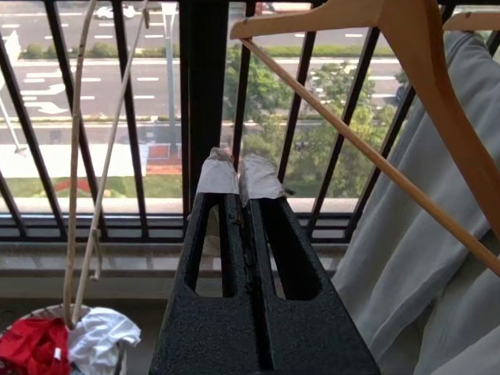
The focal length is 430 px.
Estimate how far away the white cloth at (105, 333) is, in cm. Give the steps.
True size ≈ 16.3 cm
Opposite edges: (80, 369), (121, 313)
Size in the image = √((121 − 80)² + (369 − 313)²) = 69 px
Distance = focal length × true size / size in the image = 430 × 16.3 / 69 = 101.6 cm
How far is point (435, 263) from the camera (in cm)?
53.5
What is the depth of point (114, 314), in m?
1.109
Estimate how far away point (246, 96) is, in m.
0.972
